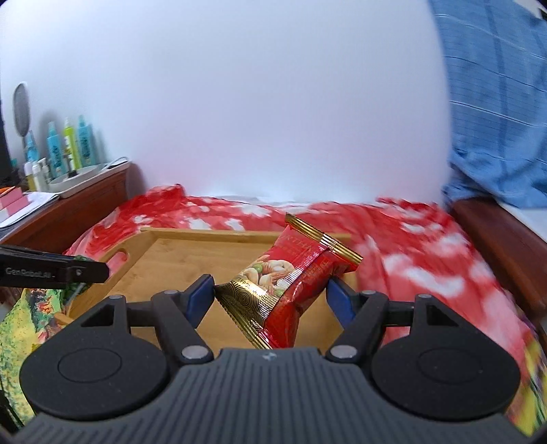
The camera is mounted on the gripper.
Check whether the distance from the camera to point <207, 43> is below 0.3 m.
Nope.
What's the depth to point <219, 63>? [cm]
56.5
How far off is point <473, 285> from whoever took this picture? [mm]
281
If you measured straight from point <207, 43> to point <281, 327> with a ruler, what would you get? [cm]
68.8
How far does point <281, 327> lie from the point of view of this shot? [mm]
113
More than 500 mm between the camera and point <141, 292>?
Nope.
